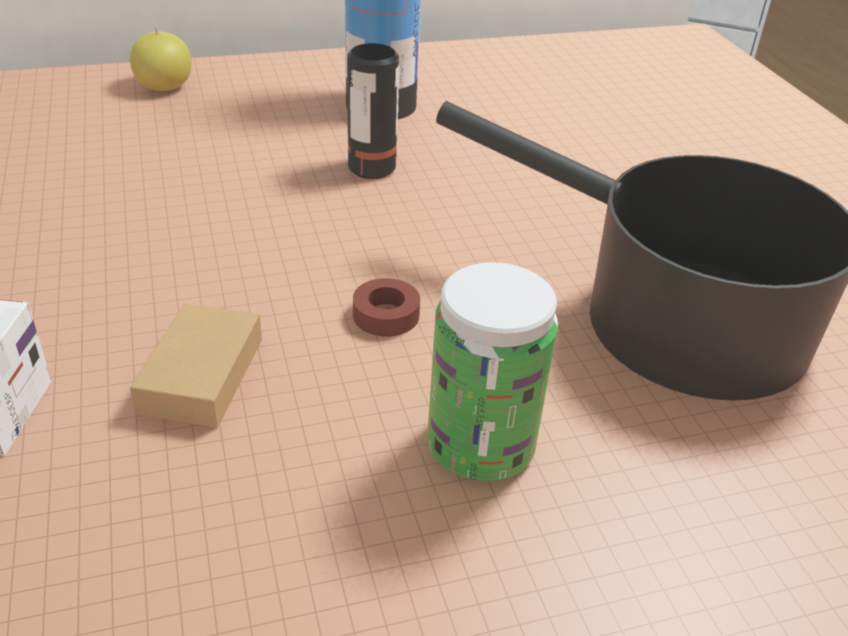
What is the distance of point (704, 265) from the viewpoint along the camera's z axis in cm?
85.6

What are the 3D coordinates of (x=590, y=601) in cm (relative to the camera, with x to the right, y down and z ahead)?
(10.5, 17.9, 56.2)

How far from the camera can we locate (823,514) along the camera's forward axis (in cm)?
62.6

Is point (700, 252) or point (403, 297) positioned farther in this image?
point (700, 252)

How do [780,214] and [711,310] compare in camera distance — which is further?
[780,214]

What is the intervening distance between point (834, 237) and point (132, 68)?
811 millimetres

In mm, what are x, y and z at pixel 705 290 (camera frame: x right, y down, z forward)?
(207, -20, 654)

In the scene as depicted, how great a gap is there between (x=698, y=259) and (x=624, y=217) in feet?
0.352

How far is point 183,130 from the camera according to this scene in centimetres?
103.4

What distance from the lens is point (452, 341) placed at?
0.567 metres

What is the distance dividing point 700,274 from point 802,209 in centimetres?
19.0

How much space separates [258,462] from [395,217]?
349 millimetres

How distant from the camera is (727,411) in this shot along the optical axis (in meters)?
0.704

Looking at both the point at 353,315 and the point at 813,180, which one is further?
the point at 813,180

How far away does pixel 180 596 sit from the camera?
552 millimetres

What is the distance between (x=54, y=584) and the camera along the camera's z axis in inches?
21.84

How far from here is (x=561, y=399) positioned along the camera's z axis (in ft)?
2.317

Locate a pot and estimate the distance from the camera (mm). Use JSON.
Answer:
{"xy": [710, 237], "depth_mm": 841}
